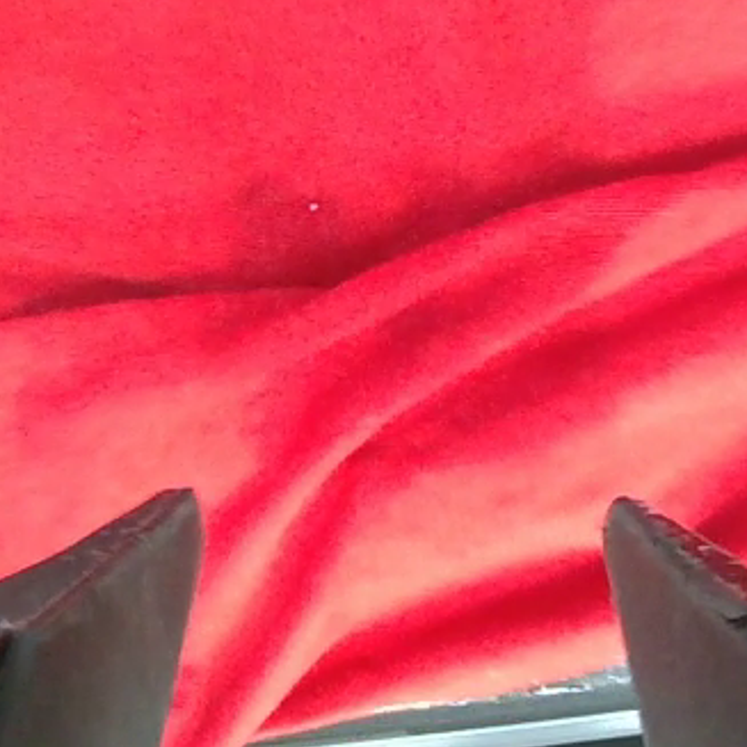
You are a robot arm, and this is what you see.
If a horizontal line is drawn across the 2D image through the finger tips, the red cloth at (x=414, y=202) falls above it.
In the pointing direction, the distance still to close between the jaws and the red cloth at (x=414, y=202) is 0.055 m.
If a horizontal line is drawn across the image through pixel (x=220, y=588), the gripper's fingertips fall above it.
